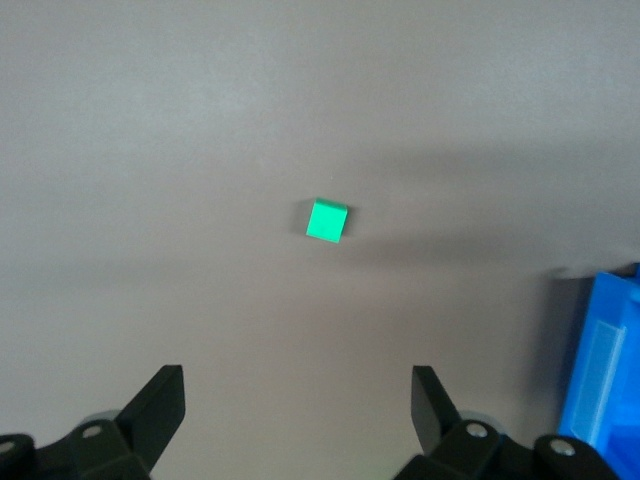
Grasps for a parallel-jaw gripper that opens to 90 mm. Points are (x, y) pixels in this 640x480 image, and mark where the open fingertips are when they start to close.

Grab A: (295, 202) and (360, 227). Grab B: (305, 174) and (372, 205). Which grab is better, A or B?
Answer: A

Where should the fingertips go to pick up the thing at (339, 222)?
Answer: [[302, 211], [352, 224]]

